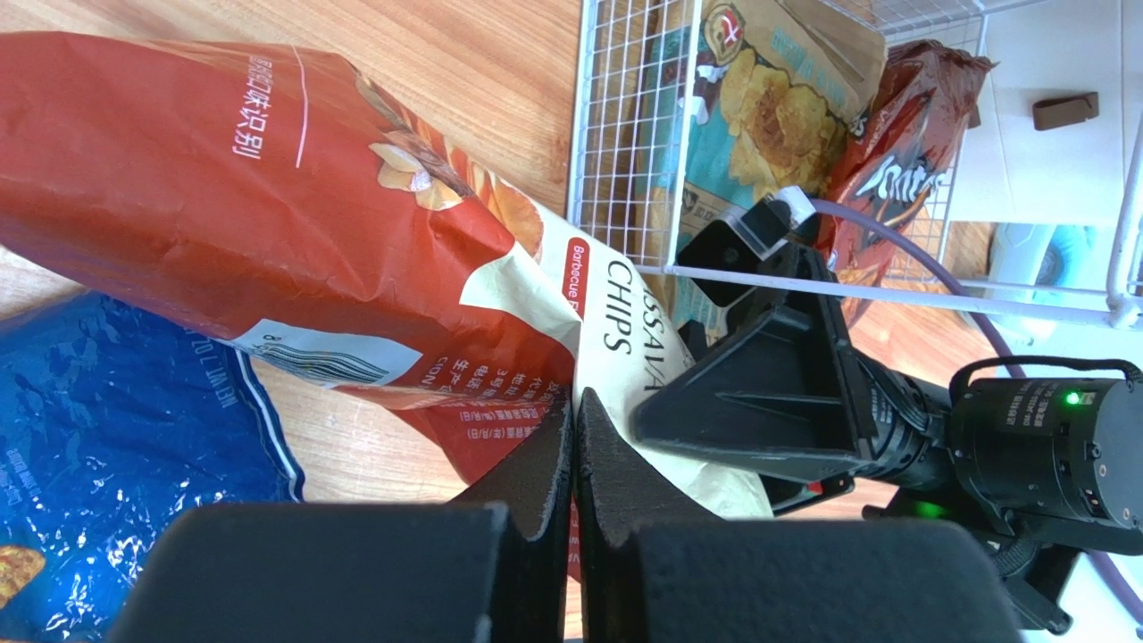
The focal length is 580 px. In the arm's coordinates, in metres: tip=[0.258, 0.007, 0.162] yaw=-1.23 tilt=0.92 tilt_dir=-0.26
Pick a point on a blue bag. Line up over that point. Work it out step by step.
Blue bag: pixel (140, 431)
Going straight down, the gripper lands at: (380, 322)
Gap right in the image ≈ -0.094 m
Gap up in the image ≈ -0.025 m
Image right, in the arm's axes = (cos(yaw), sin(yaw)) = (cos(-1.23), sin(-1.23)) = (0.334, -0.942)
Image up, in the arm's axes = (-sin(yaw), cos(yaw)) = (0.942, 0.334)
Move = gap right · image right + gap up · image up = -0.094 · (0.334, -0.942) + (-0.025) · (0.942, 0.334) = (-0.055, 0.080) m
New position = tip + move = (0.258, 0.007) + (-0.055, 0.080) = (0.203, 0.087) m
Distance to move = √((-0.055)² + 0.080²) = 0.097 m
Lined up to begin with (within 0.02 m)? 0.097 ≥ 0.02, so no
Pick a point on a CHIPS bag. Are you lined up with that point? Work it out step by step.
CHIPS bag: pixel (890, 171)
Going straight down, the gripper lands at: (380, 322)
Gap right in the image ≈ 0.273 m
Gap up in the image ≈ 0.084 m
Image right, in the arm's axes = (cos(yaw), sin(yaw)) = (cos(-1.23), sin(-1.23)) = (0.334, -0.942)
Image up, in the arm's axes = (-sin(yaw), cos(yaw)) = (0.942, 0.334)
Move = gap right · image right + gap up · image up = 0.273 · (0.334, -0.942) + 0.084 · (0.942, 0.334) = (0.170, -0.229) m
New position = tip + move = (0.258, 0.007) + (0.170, -0.229) = (0.428, -0.222) m
Distance to move = √(0.170² + (-0.229)²) = 0.285 m
Lined up (within 0.02 m)? 0.285 ≥ 0.02, so no
